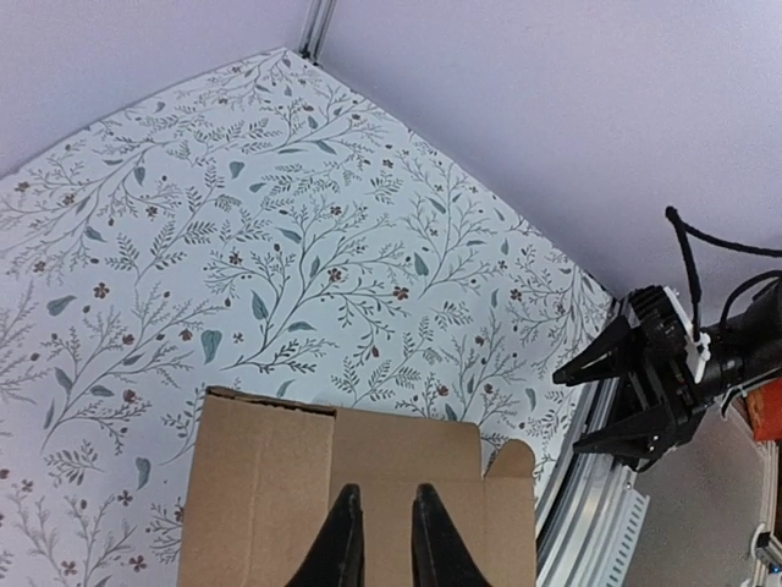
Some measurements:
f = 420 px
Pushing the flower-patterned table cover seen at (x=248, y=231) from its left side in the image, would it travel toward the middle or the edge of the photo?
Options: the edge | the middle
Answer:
the middle
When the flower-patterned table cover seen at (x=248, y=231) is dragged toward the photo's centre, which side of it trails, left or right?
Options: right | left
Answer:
left
